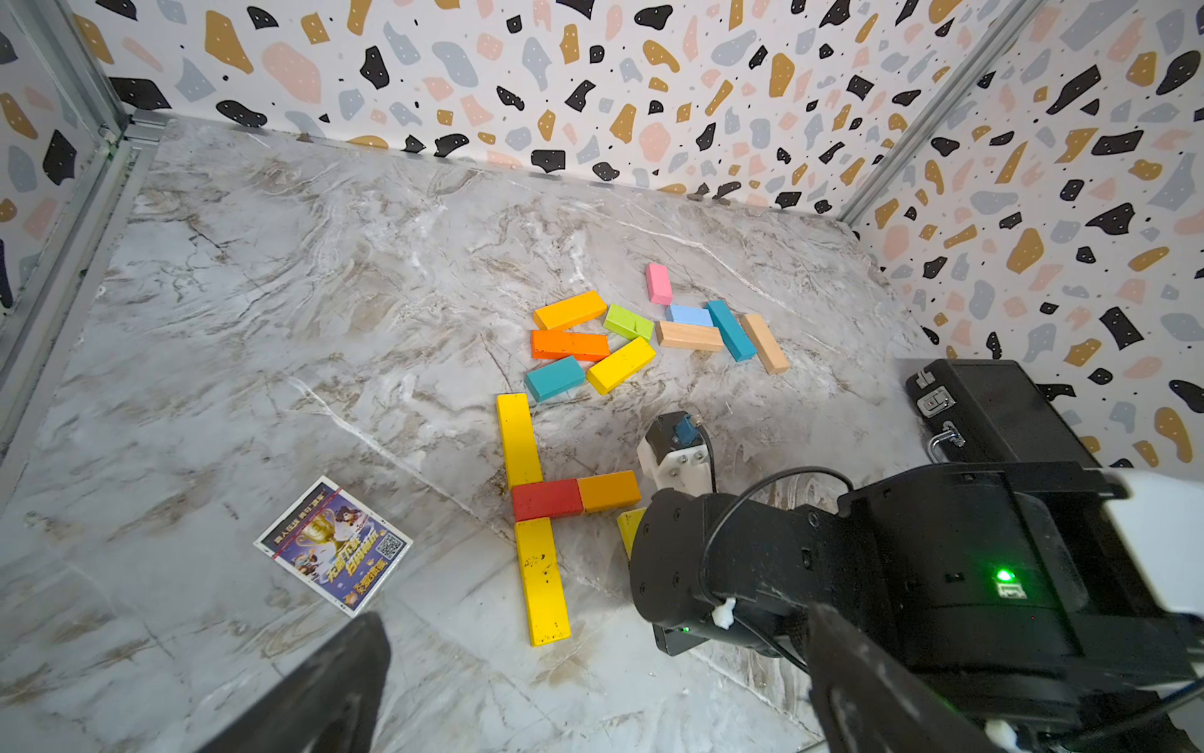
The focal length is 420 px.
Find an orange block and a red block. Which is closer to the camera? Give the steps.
Orange block: at (554, 343), depth ≈ 46.9 cm
Red block: at (549, 497), depth ≈ 37.8 cm
Comparison: 37.8 < 46.9
Answer: red block
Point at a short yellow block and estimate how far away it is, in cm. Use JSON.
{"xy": [633, 356], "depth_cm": 49.3}
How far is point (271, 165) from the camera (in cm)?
49.8
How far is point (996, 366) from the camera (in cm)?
62.2
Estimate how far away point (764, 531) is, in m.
0.176
